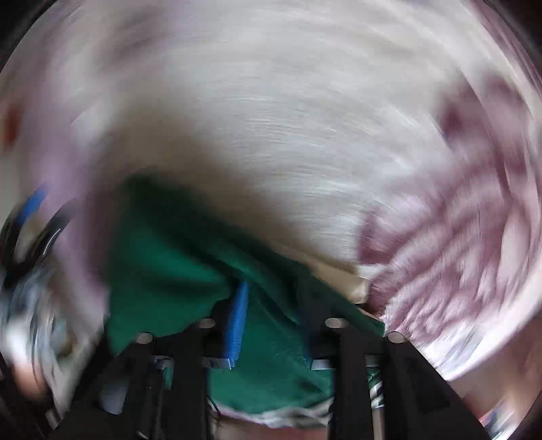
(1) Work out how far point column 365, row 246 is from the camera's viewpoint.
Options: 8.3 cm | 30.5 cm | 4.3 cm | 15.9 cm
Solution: 15.9 cm
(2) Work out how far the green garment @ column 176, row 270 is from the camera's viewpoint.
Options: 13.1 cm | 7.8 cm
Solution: 13.1 cm
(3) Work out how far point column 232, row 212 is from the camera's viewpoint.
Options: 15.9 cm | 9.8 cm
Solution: 15.9 cm
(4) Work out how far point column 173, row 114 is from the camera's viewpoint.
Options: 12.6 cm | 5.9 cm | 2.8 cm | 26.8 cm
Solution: 12.6 cm
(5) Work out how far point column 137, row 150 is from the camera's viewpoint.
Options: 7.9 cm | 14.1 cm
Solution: 14.1 cm
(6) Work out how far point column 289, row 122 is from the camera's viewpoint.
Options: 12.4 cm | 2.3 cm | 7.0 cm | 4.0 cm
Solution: 12.4 cm
